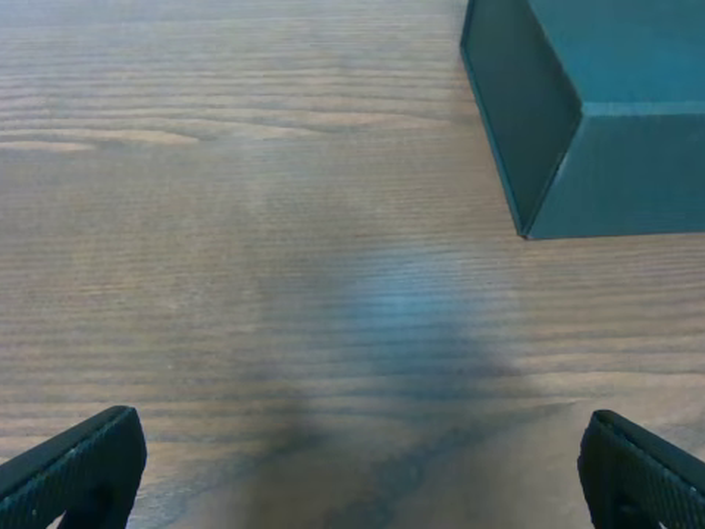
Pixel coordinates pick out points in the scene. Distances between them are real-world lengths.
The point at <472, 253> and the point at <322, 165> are 10.1 cm apart.
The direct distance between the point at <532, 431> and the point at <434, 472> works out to 4.5 cm.
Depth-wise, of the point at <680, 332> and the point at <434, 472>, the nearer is the point at <434, 472>.
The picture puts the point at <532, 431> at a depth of 19.5 cm.
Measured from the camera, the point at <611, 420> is 8.6 cm away.
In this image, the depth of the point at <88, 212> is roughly 25.9 cm.
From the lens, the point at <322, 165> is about 28.0 cm away.
